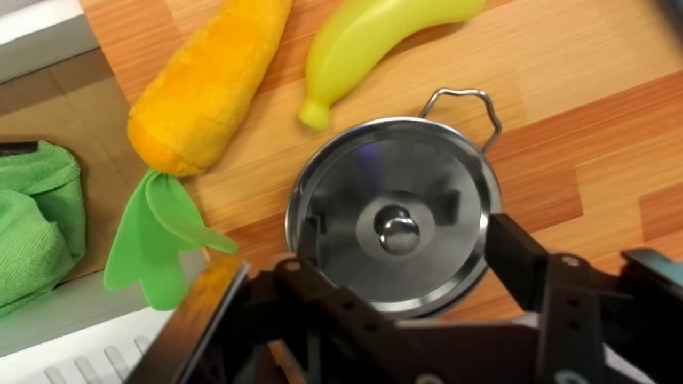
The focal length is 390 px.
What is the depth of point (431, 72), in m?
0.19
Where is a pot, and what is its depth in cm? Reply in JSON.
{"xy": [397, 191], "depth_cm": 17.3}
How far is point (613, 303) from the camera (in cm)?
11.3
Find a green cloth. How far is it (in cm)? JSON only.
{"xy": [41, 193], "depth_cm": 28.0}
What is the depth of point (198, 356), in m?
0.08
